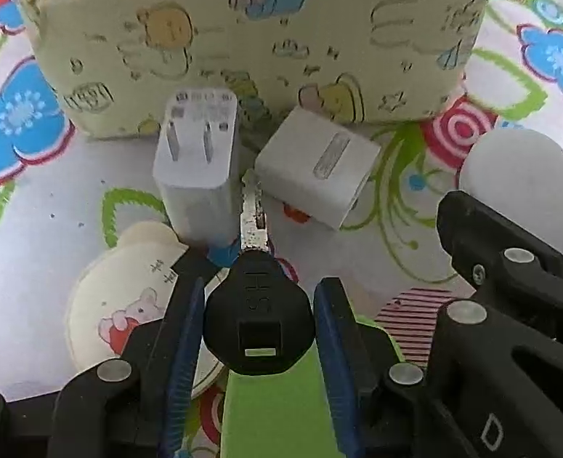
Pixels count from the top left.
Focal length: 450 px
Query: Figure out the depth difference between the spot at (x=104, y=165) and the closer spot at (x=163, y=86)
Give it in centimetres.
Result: 3.1
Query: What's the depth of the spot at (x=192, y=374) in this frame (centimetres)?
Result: 9.8
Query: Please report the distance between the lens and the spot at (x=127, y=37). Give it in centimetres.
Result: 15.4
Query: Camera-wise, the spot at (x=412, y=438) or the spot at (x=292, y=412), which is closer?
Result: spot at (x=412, y=438)
